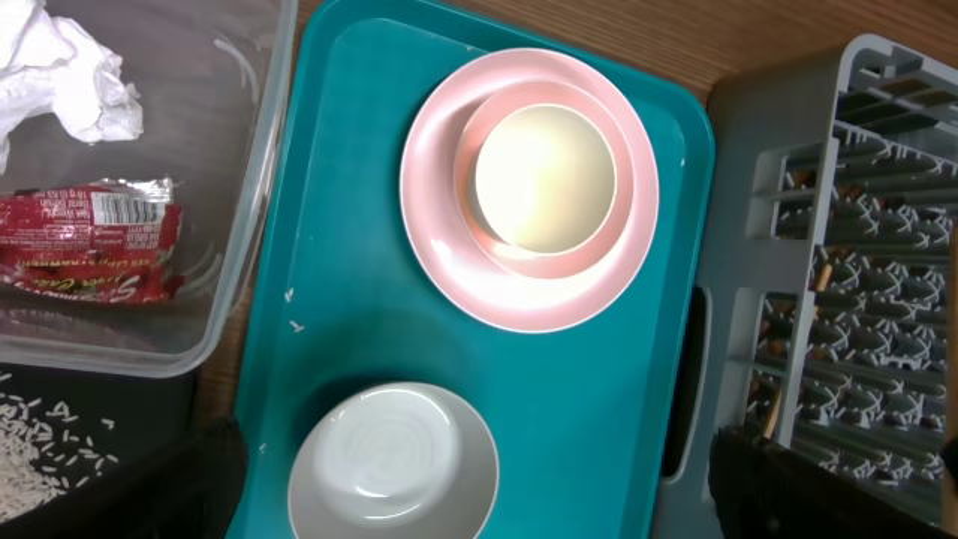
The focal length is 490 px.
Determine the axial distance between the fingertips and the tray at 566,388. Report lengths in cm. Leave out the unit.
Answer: 21.3
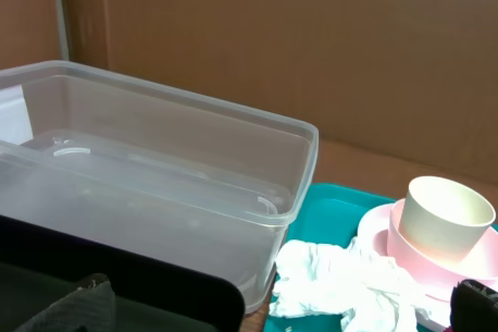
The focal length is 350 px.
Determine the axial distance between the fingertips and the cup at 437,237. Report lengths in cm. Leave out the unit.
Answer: 17.4
